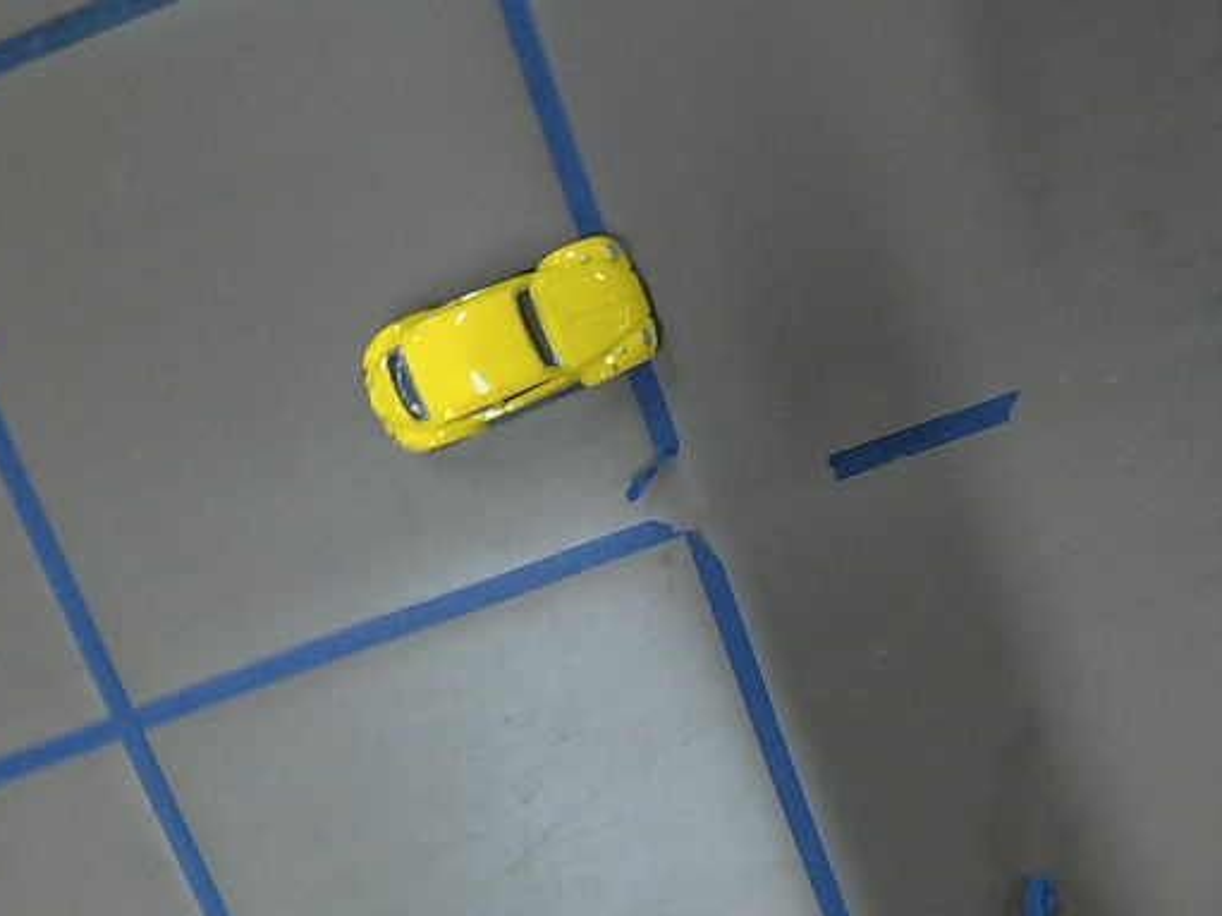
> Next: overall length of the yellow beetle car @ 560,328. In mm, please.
close to 106mm
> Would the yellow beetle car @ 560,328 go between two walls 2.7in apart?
Yep.
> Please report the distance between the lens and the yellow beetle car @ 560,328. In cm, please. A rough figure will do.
Estimated at 39cm.
